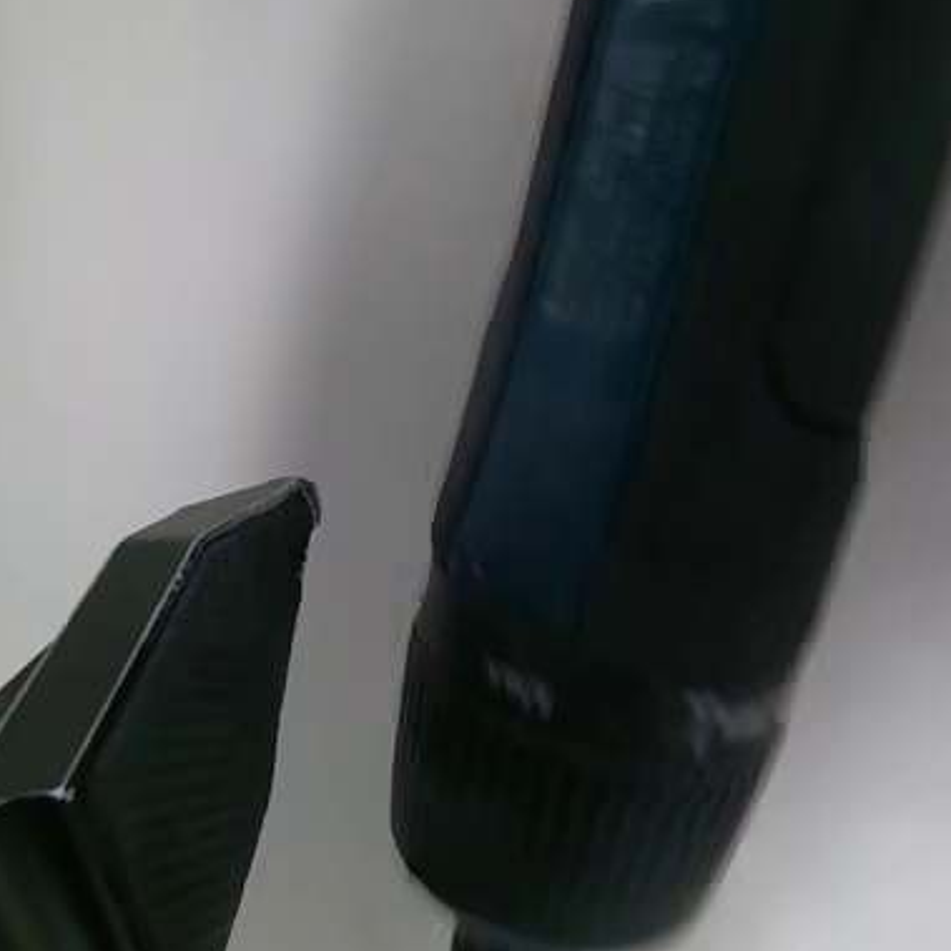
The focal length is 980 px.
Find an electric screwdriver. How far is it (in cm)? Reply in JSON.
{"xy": [781, 13], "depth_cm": 7.7}
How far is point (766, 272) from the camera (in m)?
0.081
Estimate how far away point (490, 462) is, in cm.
8.8
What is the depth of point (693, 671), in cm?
8.5
